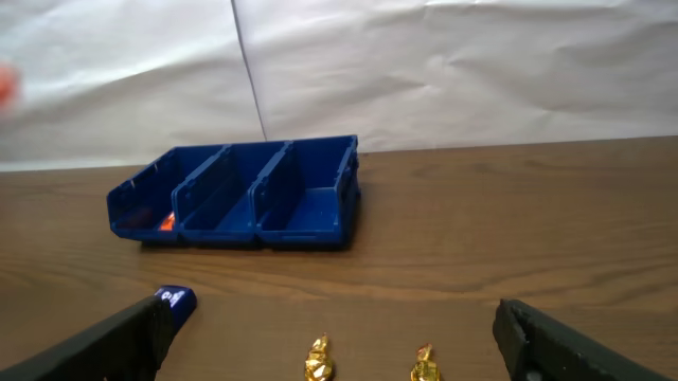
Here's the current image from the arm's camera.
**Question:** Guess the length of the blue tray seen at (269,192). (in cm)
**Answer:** 31.6 centimeters

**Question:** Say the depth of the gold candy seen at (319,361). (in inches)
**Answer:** 10.6 inches

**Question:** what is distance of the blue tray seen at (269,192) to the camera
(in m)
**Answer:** 0.414 meters

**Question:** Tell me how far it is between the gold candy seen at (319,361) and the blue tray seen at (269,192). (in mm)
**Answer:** 208 millimeters

